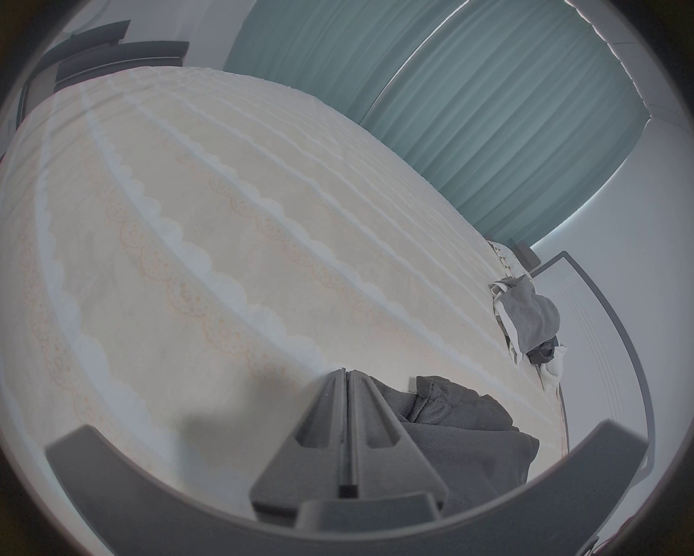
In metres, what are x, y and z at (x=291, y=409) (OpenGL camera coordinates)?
(-0.027, -0.064, -0.079)

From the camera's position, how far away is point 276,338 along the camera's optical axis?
0.315 feet

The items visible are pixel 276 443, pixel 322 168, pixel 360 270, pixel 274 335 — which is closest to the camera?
pixel 276 443

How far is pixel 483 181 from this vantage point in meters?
1.117

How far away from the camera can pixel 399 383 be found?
12.2 cm

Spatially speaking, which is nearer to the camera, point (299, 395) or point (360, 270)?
point (299, 395)

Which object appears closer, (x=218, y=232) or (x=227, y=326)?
(x=227, y=326)

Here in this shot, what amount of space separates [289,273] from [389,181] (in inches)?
15.46

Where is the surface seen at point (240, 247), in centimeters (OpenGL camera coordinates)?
(-6.9, 2.0, -11.2)

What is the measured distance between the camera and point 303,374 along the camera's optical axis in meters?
0.093

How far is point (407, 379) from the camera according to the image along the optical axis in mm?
127

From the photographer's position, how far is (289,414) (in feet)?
0.253

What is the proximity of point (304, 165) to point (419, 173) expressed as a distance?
1.377 metres

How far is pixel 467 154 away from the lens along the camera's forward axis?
105.1 centimetres

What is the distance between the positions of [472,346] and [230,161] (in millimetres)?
354

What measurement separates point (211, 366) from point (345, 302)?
94mm

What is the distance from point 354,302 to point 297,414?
0.277 feet

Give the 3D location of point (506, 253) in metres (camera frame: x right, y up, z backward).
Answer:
(1.005, 0.158, -0.950)

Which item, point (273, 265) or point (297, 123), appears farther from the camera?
point (297, 123)

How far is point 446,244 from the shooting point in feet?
1.233

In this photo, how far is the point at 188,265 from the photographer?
0.087 m

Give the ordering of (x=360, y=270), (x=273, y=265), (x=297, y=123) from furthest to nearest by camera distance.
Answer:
(x=297, y=123)
(x=360, y=270)
(x=273, y=265)

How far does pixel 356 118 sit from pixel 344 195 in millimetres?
1442
